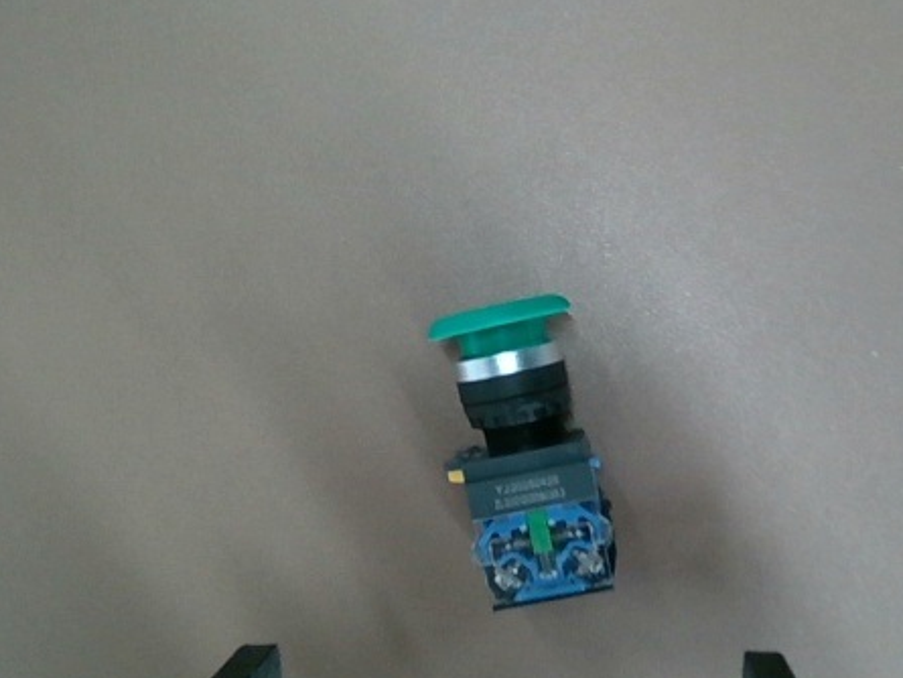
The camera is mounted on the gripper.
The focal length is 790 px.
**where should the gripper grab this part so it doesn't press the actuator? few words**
by the sides of the body

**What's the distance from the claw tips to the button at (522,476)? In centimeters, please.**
5.0

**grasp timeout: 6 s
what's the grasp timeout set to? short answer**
6 s

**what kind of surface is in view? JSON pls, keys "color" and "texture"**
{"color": "greyish brown", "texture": "plain, smooth-looking"}

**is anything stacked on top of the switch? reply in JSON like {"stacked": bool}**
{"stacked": false}

